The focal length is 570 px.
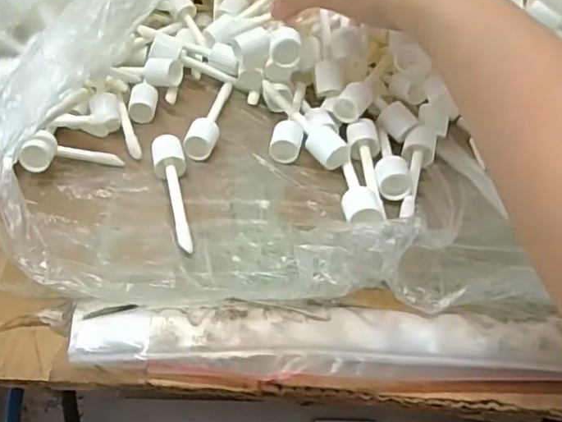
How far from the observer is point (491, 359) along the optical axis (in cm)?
25.7

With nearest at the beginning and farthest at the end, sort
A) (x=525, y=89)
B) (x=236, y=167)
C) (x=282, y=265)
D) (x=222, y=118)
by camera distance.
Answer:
(x=525, y=89) → (x=282, y=265) → (x=236, y=167) → (x=222, y=118)

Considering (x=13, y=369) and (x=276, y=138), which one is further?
(x=276, y=138)

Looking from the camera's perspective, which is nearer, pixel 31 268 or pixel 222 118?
pixel 31 268

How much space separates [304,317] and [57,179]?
17.3 centimetres

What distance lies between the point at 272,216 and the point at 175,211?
0.05 meters

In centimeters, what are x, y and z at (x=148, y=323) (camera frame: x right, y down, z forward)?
(-5.9, 5.0, 24.8)

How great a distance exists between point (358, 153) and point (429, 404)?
0.533 ft

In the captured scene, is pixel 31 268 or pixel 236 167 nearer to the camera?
pixel 31 268

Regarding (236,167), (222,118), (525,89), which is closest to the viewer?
(525,89)

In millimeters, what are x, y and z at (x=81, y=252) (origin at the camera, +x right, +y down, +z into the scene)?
(-105, 22, 289)

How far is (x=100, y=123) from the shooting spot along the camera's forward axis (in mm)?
334

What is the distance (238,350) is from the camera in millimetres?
240

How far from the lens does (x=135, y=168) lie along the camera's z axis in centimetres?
34.3

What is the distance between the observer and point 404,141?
1.246ft

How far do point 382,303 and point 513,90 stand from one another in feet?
0.35

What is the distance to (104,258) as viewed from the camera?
11.28 inches

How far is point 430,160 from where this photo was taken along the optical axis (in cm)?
37.1

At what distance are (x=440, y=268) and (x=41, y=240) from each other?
0.677 ft

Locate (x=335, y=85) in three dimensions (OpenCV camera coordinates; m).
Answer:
(0.034, -0.082, 0.391)

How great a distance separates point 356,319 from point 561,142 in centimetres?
10.5

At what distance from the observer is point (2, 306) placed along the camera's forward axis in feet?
0.85

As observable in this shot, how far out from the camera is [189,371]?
23.8 cm
